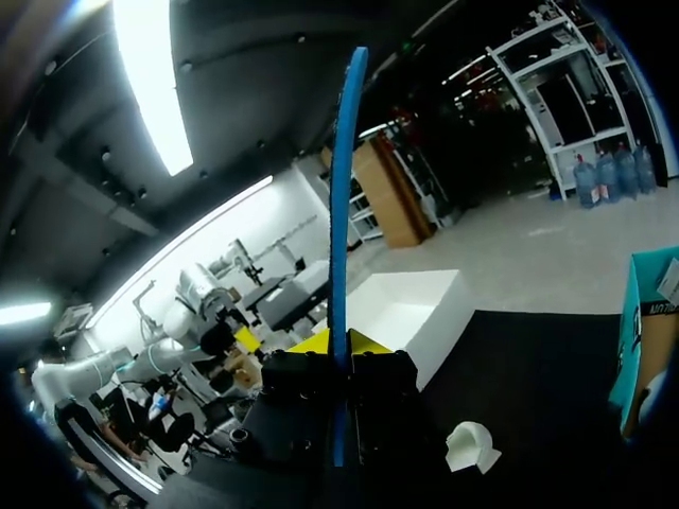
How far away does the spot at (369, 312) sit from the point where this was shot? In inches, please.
approximately 29.8 inches
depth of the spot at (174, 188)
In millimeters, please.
approximately 3440 millimeters
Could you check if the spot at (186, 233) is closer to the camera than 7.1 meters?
yes
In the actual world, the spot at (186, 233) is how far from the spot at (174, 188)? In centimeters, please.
approximately 98.3 centimeters
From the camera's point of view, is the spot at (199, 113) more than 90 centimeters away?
yes
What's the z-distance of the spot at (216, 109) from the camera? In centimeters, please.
approximately 246.3 centimeters
